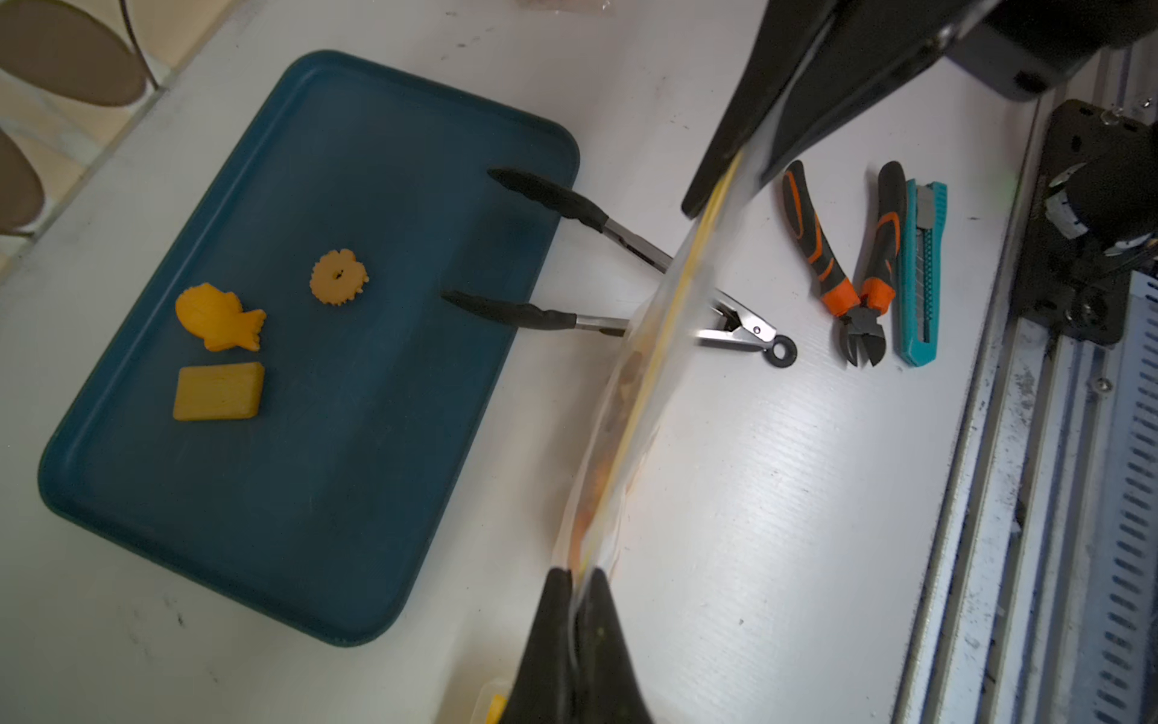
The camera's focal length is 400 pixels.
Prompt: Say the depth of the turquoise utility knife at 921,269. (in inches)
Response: Roughly 12.1in from the viewpoint.

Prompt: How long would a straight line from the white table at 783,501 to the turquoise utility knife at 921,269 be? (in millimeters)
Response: Somewhere around 201mm.

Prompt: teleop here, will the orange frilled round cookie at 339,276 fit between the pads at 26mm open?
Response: no

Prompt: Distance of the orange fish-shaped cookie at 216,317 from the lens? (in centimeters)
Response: Estimated at 28.7cm.

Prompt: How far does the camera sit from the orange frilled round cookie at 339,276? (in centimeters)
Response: About 30.9cm.

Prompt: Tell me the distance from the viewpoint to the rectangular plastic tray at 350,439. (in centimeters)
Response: It's 28.1cm away.

